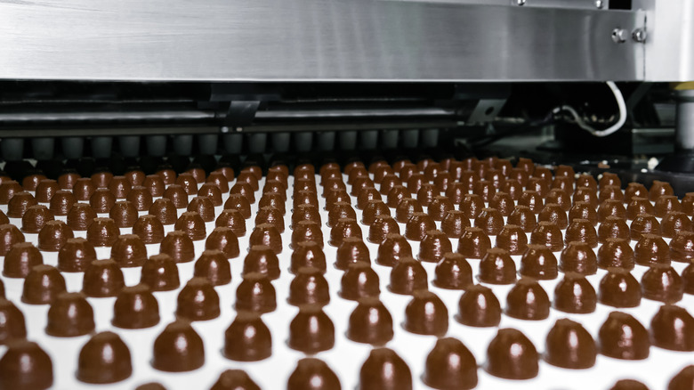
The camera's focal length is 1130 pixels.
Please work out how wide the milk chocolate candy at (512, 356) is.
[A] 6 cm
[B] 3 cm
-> B
